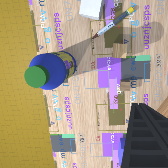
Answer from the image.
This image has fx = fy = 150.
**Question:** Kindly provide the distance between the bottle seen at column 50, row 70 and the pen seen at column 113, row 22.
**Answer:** 15.6 cm

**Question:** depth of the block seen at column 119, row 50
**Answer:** 28.6 cm

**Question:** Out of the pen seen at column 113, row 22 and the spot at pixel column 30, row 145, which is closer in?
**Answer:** the pen seen at column 113, row 22

